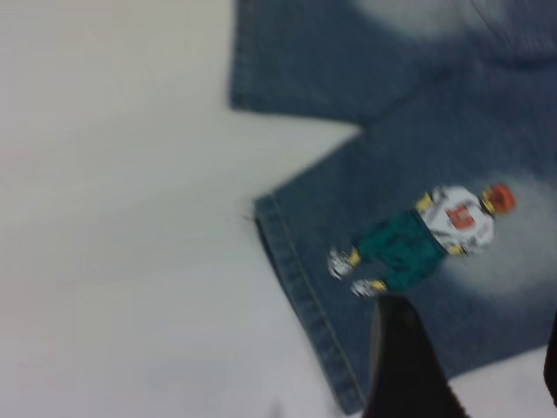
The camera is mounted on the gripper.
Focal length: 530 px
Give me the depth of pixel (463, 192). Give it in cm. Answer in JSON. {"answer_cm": 45.6}
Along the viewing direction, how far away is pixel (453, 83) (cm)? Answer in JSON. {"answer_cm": 49.8}
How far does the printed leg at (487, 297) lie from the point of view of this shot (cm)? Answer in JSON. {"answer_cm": 42.0}
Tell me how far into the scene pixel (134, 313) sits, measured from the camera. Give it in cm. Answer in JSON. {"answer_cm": 43.1}
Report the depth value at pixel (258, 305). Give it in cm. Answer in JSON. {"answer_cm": 43.2}
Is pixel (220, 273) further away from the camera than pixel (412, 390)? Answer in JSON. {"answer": true}
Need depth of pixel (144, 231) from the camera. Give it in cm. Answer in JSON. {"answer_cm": 45.7}
